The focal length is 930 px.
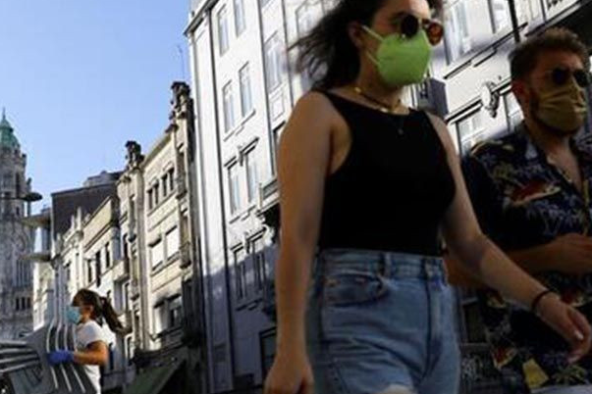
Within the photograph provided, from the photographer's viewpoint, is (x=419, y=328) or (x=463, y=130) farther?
(x=463, y=130)

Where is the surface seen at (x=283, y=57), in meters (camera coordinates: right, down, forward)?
(-0.04, -0.41, 2.75)

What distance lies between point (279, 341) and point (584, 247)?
3.31 ft

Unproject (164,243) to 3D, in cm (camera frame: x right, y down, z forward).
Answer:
(-625, 221, 4387)

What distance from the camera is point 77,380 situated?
6986 mm

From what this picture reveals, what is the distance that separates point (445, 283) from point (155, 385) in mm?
39530

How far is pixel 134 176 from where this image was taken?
47579 mm

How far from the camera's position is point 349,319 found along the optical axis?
209cm

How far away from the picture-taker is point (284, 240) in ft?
6.84

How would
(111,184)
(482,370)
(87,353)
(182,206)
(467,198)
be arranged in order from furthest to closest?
(111,184) → (182,206) → (482,370) → (87,353) → (467,198)

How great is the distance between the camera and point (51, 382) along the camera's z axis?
278 inches

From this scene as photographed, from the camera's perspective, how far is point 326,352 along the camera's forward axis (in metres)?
2.10

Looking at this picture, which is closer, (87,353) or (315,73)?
(315,73)

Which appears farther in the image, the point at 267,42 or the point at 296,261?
the point at 267,42

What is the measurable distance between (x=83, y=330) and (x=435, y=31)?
518 cm

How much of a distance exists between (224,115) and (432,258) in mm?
36405

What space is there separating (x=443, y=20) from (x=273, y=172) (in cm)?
3172

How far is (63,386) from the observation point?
7.03 metres

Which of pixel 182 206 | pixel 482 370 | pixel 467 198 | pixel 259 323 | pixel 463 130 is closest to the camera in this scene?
pixel 467 198

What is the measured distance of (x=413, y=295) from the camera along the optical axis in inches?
84.4

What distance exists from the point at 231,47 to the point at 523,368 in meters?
36.3

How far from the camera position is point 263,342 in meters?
33.0

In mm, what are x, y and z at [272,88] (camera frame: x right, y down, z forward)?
(-866, -3902, 33719)
